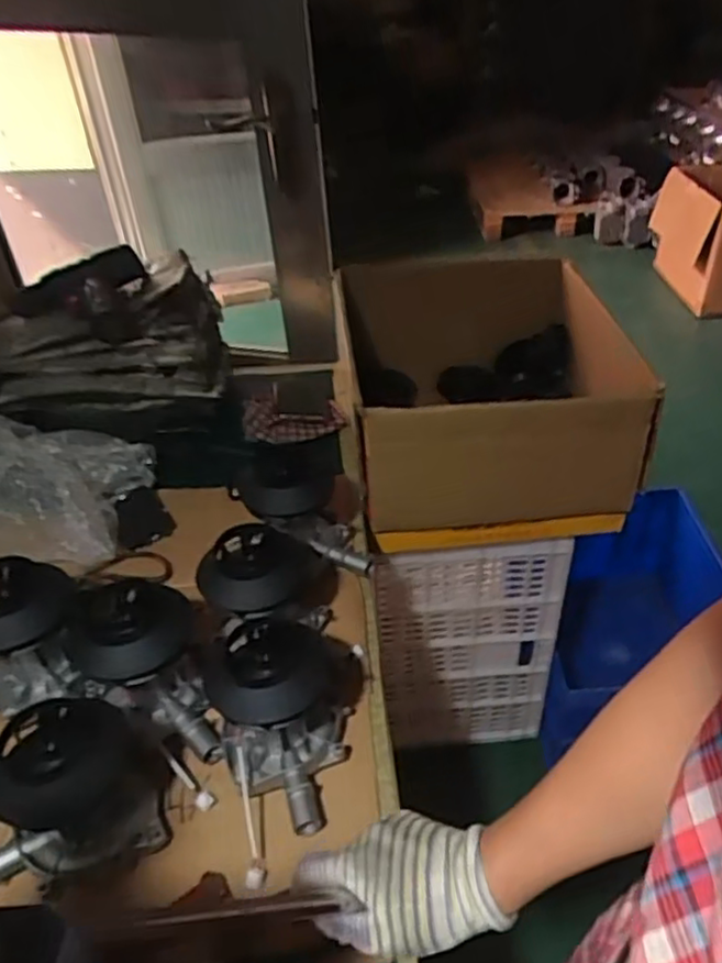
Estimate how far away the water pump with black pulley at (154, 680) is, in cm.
69.2
